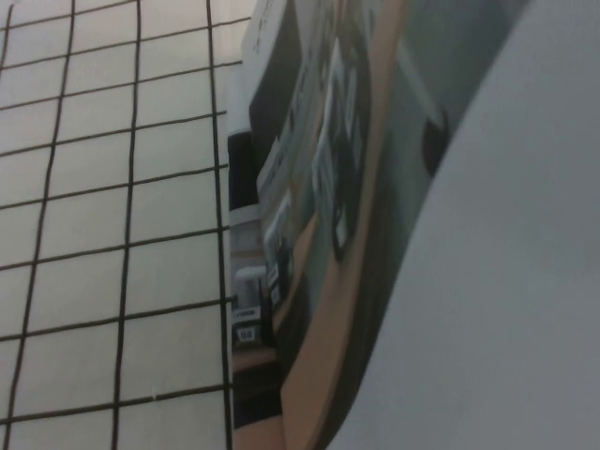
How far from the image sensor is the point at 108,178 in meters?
0.37

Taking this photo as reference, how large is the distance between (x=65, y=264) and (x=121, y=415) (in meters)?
0.10

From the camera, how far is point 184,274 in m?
0.32

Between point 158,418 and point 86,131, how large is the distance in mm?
216

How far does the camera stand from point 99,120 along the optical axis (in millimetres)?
402

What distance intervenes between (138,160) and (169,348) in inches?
5.48

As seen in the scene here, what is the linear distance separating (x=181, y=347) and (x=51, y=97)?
23.6 centimetres

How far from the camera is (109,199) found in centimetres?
36.1

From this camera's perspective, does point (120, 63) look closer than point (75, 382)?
No

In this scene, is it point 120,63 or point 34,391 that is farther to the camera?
point 120,63

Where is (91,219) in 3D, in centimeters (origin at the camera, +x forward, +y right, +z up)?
(35.3, -12.7, 0.8)

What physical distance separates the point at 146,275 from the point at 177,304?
1.13 inches

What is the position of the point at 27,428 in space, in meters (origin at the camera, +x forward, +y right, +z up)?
(0.284, -0.134, -0.098)

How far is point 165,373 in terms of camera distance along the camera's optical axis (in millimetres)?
290

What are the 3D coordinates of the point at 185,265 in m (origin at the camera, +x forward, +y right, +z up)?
(0.326, -0.064, -0.019)

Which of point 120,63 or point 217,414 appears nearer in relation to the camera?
point 217,414

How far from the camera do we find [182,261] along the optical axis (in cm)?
32.8

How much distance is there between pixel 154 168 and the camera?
37.1 cm

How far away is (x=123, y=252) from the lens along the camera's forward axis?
0.34 meters

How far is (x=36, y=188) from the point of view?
0.37 meters

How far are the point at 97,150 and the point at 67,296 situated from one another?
0.367ft
